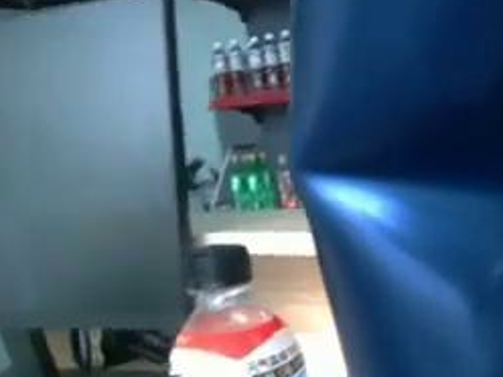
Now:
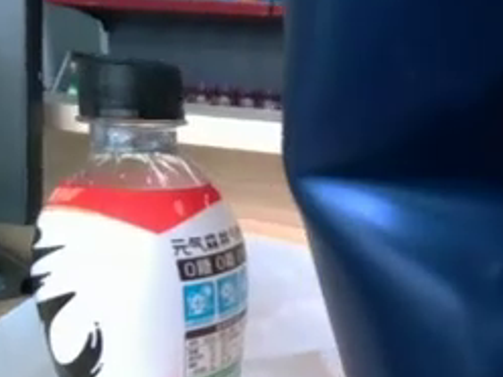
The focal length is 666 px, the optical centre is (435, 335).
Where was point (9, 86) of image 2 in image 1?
[167, 231]
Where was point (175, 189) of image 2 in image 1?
[250, 328]
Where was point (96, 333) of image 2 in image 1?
out of view
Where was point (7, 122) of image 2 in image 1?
[168, 256]
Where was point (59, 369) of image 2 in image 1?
out of view
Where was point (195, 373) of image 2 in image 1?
out of view
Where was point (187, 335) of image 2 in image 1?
out of view
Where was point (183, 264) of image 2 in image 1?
out of view
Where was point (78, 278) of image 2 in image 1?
out of view
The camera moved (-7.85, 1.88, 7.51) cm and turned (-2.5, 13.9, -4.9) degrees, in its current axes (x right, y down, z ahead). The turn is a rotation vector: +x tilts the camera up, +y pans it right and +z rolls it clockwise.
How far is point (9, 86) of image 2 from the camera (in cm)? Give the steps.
In image 1: (167, 231)
Lens distortion: small
Without the rotation = (167, 231) rotated by (2.5, -13.9, 4.9) degrees = (-36, 150)
Parallax in y = 150 - 86 = 64 px
Pixels from centre = 150 - 335 = -185 px
Depth = (focal length × move down - pixels from centre × move ahead) / parallax = (666 × 1.88 - (-185) × 7.51) / 64 = (1252.08 - (-1389.35)) / 64 = 2641.43 / 64 = 41.3 cm
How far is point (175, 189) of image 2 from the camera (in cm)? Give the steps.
In image 1: (250, 328)
Lens distortion: small
Without the rotation = (250, 328) rotated by (2.5, -13.9, 4.9) degrees = (62, 272)
Parallax in x = 62 - 175 = -113 px
Pixels from centre = 62 - 435 = -373 px
Depth = (focal length × move right - pixels from centre × move ahead) / parallax = (666 × (-7.85) - (-373) × 7.51) / (-113) = (-5228.1 - (-2801.23)) / (-113) = -2426.87 / (-113) = 21.5 cm
